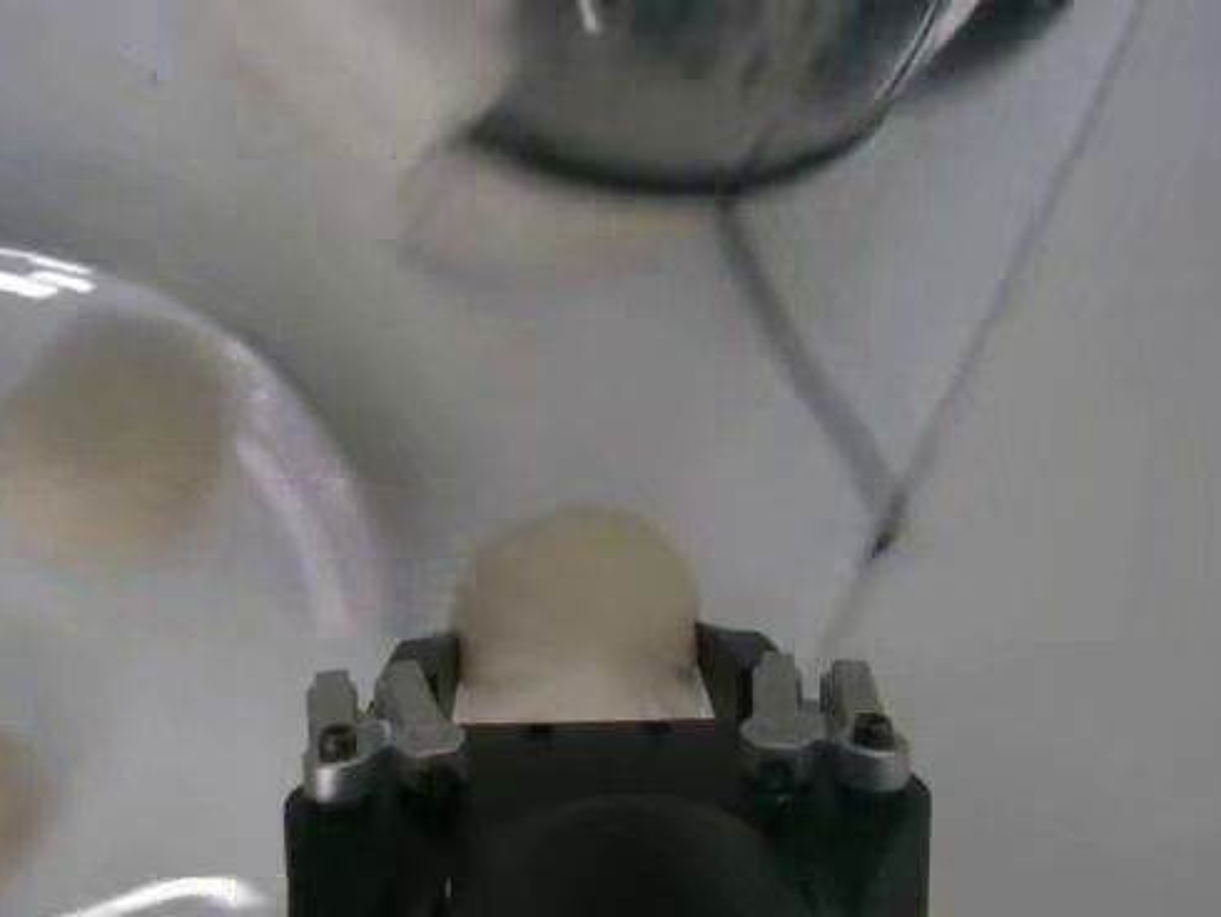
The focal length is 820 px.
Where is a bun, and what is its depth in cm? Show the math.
Location: (576, 599)
Endpoints: (460, 615), (697, 611)
Apparent size = sqrt((697 - 460)^2 + (615 - 611)^2) = 237 px
Real size ≈ 6.7 cm
Depth = focal length * real size / apparent size = 820 * 6.7 / 237 = 23.2 cm
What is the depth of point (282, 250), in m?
0.372
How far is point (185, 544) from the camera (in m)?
0.349
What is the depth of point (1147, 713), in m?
0.575
